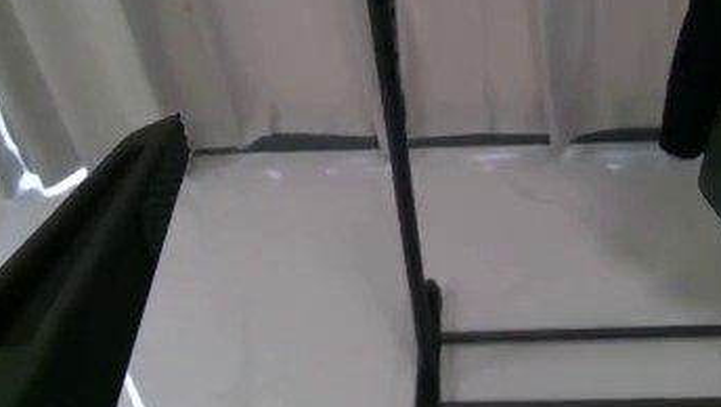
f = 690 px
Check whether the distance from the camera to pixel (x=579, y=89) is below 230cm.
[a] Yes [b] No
[a] Yes
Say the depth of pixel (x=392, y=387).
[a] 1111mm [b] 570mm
[a] 1111mm
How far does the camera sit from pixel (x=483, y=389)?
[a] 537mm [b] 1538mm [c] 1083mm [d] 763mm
[c] 1083mm
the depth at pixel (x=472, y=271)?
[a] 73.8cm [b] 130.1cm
[b] 130.1cm
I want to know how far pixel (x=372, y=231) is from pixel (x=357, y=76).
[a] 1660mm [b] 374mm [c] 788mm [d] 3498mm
[b] 374mm
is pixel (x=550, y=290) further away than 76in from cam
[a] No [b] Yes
[a] No
